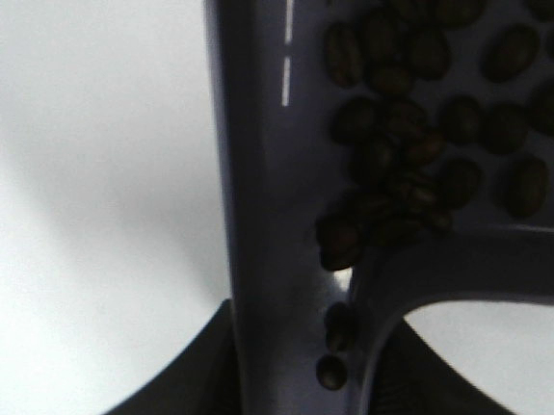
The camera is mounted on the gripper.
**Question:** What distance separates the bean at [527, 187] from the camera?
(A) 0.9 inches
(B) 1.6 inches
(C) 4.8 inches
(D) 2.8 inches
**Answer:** C

